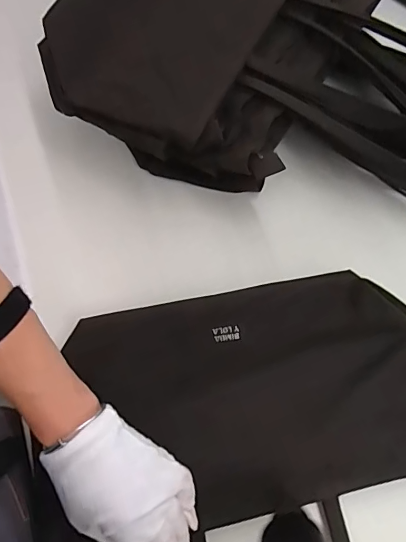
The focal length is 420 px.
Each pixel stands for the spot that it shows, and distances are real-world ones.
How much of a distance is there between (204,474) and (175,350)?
121mm

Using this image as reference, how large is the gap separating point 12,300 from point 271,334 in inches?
9.88

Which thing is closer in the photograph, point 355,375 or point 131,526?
point 131,526

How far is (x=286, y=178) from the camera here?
52.1 centimetres

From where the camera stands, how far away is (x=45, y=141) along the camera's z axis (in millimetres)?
567

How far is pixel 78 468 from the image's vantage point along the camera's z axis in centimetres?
34.0

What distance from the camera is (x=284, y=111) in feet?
1.559

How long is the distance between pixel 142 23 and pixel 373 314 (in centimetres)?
42.2

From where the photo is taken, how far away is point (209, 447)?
42.9 cm

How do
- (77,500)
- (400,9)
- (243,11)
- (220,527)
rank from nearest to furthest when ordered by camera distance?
(77,500) → (220,527) → (243,11) → (400,9)

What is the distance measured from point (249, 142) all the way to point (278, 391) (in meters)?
0.272

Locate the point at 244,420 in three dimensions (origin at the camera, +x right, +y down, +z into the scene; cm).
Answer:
(4.3, 15.2, 43.6)

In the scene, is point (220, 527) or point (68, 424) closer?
point (68, 424)

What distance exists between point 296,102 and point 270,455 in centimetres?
38.9

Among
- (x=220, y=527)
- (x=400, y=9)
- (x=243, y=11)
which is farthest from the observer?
(x=400, y=9)

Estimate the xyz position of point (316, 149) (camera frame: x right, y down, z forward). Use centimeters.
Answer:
(14.2, -15.2, 51.3)

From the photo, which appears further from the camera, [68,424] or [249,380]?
[249,380]

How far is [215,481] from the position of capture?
16.43 inches

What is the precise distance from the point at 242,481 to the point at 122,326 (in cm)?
19.2

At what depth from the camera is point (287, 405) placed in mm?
439

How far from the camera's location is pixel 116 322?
44.7 cm

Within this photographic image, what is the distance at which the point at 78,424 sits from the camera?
0.346 meters

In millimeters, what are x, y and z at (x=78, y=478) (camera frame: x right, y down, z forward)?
(-96, 161, 338)
